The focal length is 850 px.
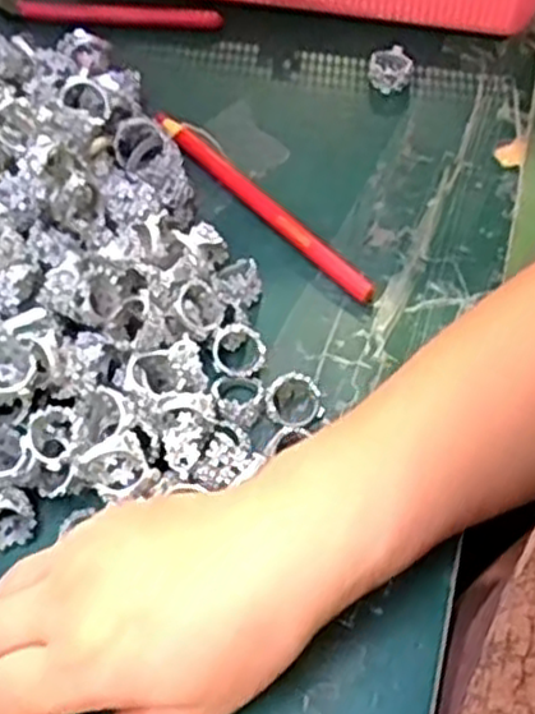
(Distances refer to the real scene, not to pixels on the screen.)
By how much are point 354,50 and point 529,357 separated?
0.753ft

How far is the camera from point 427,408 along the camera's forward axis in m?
0.284

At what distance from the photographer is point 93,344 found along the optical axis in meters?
0.345

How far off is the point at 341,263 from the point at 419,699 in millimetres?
190

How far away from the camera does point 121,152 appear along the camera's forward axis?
1.361ft

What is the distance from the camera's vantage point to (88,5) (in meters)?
0.467

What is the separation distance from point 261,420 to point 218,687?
12.8 cm

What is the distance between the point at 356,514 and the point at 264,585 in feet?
0.119

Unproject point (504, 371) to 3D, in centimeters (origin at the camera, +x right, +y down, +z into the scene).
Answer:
(8.2, 0.5, 29.0)

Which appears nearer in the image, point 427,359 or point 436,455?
point 436,455

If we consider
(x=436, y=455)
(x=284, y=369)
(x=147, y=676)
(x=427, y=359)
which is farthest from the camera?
(x=284, y=369)

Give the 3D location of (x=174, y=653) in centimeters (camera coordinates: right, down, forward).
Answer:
(-2.7, 8.6, 24.4)

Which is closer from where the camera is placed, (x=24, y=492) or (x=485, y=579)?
(x=24, y=492)

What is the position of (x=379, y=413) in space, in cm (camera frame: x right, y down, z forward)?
(3.8, 1.9, 28.6)

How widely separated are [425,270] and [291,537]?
17.6 centimetres

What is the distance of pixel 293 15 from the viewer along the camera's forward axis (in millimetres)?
463

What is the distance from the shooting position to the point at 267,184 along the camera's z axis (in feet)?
1.359

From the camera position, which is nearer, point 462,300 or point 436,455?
point 436,455

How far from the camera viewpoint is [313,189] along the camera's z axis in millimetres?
412

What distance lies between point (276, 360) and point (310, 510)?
0.393ft

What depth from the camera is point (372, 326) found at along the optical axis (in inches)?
14.75

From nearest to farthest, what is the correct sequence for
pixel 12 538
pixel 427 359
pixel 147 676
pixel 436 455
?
pixel 147 676 → pixel 436 455 → pixel 427 359 → pixel 12 538

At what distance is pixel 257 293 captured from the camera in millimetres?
381
